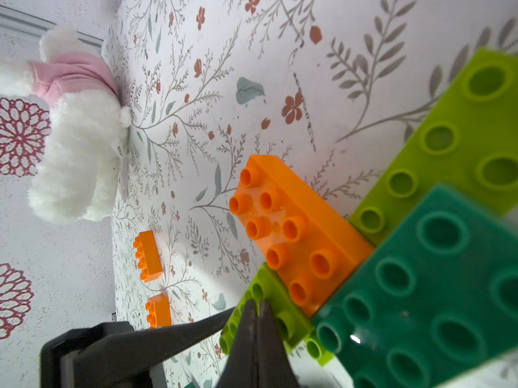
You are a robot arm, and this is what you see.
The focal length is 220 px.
How far vertically does the orange brick at (313,248) sit from the gripper's forward line, in the gripper's own frame?
Answer: 0.034 m up.
Relative to where the hand is now, is the orange brick at (313,248) left or right?
Answer: Right.
